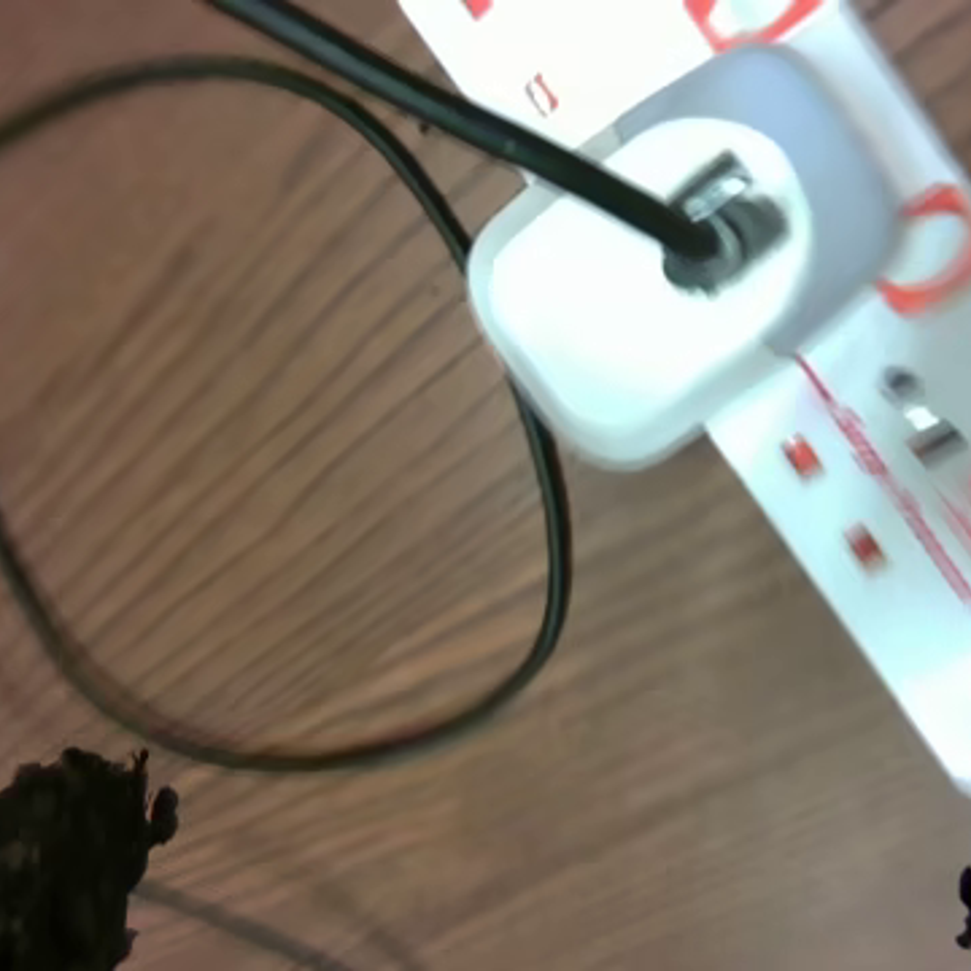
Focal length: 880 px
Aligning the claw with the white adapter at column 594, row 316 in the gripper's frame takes 0.003 m right and 0.036 m up.
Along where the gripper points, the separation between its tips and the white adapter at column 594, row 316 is 0.070 m.
